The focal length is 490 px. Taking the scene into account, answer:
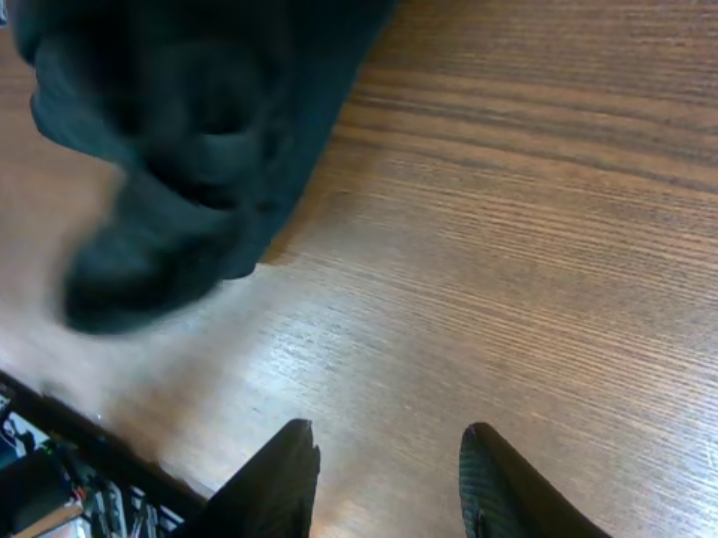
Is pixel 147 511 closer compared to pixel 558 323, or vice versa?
pixel 558 323

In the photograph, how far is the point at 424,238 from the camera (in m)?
0.241

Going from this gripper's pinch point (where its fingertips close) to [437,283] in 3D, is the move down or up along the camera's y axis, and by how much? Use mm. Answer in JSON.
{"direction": "up", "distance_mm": 27}

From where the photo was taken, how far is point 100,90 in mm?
187

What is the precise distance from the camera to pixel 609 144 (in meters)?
0.184

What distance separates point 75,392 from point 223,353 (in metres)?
0.255

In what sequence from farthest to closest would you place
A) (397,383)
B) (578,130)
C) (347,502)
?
(347,502)
(397,383)
(578,130)

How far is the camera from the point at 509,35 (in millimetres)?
195

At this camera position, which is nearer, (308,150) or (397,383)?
(308,150)

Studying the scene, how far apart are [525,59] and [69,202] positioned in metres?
0.383

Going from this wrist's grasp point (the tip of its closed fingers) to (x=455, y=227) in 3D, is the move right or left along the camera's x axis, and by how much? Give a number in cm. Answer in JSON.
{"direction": "right", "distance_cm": 4.1}

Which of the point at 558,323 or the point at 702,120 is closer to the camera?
the point at 702,120

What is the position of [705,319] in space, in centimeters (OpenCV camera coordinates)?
(13.6, 2.0, 18.1)

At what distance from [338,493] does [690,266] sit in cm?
25.5

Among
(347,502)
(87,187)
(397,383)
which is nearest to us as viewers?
(397,383)

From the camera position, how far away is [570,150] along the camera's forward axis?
0.193m

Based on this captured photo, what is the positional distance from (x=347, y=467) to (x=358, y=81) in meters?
0.234

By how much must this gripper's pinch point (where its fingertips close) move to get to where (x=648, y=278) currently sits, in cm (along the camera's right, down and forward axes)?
(11.2, -3.1, 9.4)

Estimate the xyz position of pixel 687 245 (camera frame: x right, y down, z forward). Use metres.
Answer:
(0.126, -0.009, 0.178)

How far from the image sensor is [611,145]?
0.184 meters

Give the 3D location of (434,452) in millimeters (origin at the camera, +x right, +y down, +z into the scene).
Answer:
(43, 104, 273)

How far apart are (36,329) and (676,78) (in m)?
0.588

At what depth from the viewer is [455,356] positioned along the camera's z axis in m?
0.249

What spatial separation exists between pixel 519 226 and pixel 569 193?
25mm

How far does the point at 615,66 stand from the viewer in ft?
0.579

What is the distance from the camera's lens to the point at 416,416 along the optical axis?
27.3 cm

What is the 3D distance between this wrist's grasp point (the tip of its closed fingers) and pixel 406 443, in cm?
20.1
